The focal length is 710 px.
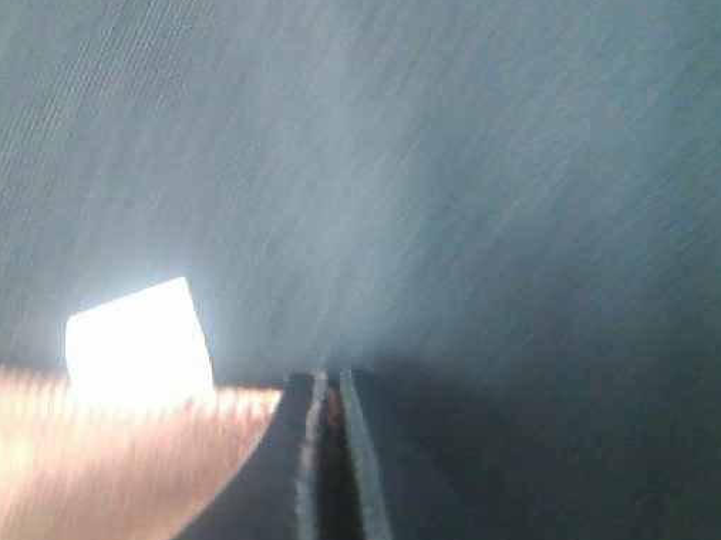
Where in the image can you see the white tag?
(141, 340)

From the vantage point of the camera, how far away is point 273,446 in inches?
3.52

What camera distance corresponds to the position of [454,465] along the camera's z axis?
116 millimetres

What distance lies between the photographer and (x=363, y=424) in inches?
3.73

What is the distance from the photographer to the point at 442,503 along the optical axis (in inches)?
3.06

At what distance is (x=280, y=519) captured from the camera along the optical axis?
0.241ft

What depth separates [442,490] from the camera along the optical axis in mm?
81

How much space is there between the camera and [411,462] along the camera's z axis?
0.284 ft
